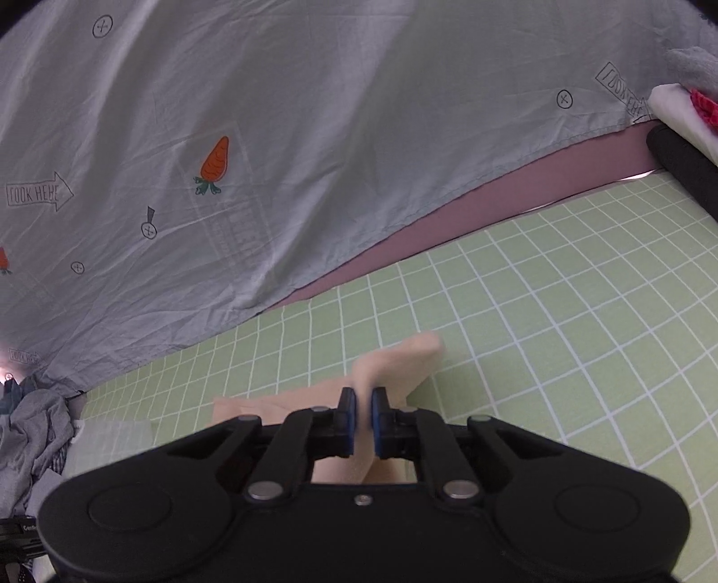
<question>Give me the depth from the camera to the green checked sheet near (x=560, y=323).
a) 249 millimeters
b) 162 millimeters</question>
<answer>a) 249 millimeters</answer>
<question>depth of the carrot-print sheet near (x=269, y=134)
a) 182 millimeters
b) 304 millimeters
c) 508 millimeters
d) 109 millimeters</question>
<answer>b) 304 millimeters</answer>
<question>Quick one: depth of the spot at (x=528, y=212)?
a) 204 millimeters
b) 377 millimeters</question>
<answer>b) 377 millimeters</answer>
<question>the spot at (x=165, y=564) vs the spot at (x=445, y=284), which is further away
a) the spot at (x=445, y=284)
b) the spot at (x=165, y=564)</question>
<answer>a) the spot at (x=445, y=284)</answer>
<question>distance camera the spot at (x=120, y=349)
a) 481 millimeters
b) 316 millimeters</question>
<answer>a) 481 millimeters</answer>
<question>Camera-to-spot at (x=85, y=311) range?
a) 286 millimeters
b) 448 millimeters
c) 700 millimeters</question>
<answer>b) 448 millimeters</answer>
